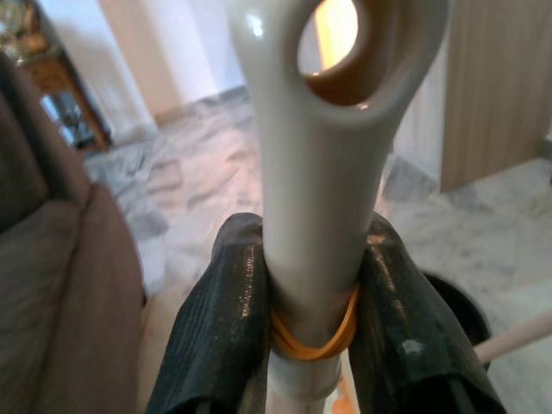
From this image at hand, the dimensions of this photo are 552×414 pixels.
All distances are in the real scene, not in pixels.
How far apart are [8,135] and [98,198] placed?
24.7cm

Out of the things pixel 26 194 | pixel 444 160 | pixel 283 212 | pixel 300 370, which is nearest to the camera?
pixel 283 212

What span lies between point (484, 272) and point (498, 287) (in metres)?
0.066

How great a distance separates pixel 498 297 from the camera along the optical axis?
93.0 cm

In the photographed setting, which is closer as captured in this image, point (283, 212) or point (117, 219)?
point (283, 212)

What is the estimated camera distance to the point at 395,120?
61mm

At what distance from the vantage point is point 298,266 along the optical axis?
0.066 meters

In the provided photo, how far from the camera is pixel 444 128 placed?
118.8 cm

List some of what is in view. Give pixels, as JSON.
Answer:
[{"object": "orange rubber band", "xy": [312, 352]}]

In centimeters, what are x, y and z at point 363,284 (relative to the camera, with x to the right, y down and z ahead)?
(1.6, 1.6, 7.0)

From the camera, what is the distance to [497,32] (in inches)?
40.76

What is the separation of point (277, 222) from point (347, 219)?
12mm

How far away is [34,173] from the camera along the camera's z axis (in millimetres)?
817

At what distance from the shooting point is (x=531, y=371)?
779 mm

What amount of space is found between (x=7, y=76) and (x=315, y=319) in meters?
1.046

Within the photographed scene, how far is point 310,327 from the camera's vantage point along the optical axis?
0.074 m

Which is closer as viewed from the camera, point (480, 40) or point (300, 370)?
point (300, 370)

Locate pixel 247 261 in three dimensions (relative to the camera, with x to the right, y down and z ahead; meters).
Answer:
(-0.007, 0.011, 0.068)
